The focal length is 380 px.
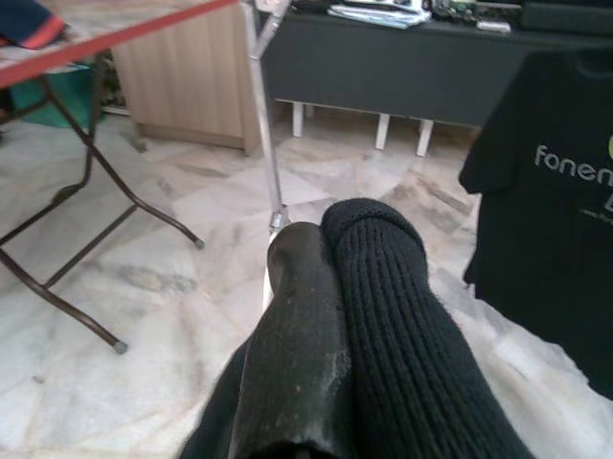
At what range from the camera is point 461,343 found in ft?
0.232

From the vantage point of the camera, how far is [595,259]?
0.600m

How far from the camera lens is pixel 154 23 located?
2.039ft

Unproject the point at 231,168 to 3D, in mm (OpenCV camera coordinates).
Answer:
(-304, -256, 1564)

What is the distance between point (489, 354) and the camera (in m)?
0.950

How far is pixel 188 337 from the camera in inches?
37.53

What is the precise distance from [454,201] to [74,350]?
1309 mm

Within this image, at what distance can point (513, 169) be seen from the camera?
671 millimetres

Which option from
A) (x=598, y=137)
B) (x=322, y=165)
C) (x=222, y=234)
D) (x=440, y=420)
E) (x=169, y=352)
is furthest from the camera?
(x=322, y=165)

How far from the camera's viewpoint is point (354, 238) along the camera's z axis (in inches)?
3.11

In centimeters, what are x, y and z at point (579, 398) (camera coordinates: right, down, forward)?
(63.3, 38.5, 87.0)

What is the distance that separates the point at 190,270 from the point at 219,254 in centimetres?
10.2

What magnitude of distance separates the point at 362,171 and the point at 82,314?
1.136 metres

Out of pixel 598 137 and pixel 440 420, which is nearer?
pixel 440 420

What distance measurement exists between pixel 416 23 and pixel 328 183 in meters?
0.642

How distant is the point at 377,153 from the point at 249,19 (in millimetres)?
1251

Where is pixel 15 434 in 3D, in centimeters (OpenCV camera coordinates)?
(-58.9, 41.4, 77.1)

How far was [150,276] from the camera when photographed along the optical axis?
3.605 ft

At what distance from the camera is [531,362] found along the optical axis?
935 millimetres

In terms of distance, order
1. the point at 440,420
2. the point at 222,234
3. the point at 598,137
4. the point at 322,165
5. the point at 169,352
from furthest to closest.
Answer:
the point at 322,165 → the point at 222,234 → the point at 169,352 → the point at 598,137 → the point at 440,420

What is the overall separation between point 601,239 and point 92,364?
1047 mm

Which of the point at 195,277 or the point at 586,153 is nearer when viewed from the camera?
the point at 586,153

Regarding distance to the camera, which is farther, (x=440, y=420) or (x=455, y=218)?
(x=455, y=218)
